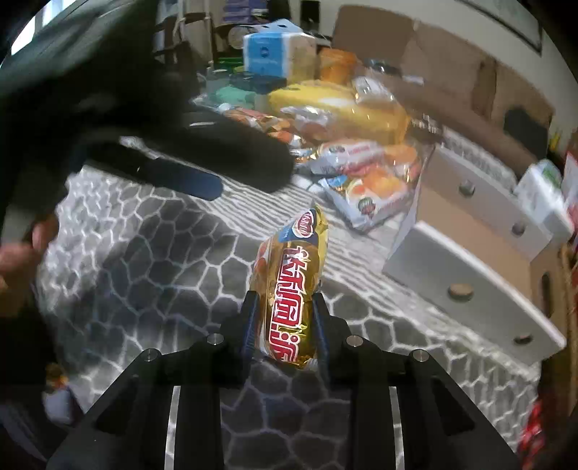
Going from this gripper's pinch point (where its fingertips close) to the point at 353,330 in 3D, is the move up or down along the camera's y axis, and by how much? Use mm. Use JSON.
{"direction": "down", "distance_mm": 33}

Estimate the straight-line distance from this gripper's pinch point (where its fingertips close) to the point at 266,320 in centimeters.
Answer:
2.6

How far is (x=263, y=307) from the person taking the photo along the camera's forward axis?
0.11m

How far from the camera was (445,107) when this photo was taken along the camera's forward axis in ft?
2.27

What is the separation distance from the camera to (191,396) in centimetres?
5.0

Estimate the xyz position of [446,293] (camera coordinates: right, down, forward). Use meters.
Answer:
(0.137, 0.045, 0.148)

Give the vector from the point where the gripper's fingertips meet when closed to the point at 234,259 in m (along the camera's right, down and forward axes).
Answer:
(-0.044, -0.019, 0.062)

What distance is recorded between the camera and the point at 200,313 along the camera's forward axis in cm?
16.0

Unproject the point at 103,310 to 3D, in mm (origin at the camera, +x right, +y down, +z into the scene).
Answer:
(-170, 66, 150)

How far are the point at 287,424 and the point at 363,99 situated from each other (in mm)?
383

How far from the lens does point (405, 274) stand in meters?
0.17

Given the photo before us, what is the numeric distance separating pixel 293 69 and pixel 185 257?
394mm

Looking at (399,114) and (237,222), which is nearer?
(237,222)

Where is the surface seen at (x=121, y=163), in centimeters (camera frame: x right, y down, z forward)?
(-10.2, -4.8, 10.6)

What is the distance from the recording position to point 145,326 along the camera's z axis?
14.8 cm

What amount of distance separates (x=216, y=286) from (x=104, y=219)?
0.19 m

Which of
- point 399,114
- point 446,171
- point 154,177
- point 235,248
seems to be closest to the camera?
point 154,177

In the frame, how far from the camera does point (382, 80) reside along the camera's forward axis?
1.010ft

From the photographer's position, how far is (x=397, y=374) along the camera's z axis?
6.2cm

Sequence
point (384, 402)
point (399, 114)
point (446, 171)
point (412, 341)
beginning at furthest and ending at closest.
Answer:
point (399, 114), point (446, 171), point (412, 341), point (384, 402)

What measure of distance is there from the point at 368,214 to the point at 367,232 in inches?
0.98

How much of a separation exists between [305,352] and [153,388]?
6.7 centimetres

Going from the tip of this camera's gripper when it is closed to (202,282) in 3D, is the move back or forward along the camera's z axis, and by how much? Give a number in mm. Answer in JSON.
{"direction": "forward", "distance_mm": 47}

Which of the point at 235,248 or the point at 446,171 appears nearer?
the point at 235,248

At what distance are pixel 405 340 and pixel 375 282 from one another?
0.06 m

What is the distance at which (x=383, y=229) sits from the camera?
0.707ft
